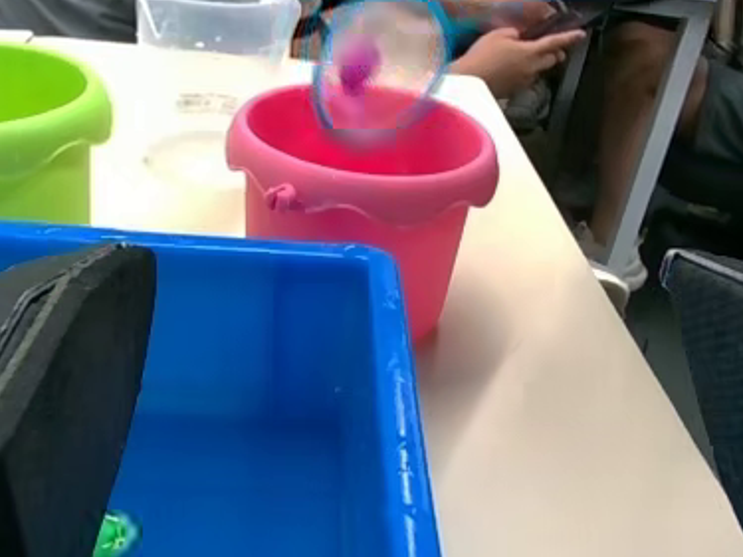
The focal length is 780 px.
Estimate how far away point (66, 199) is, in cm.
32.3
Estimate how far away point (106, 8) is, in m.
0.88
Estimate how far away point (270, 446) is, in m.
0.28
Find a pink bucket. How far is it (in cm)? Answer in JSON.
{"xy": [399, 195], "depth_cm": 29.9}
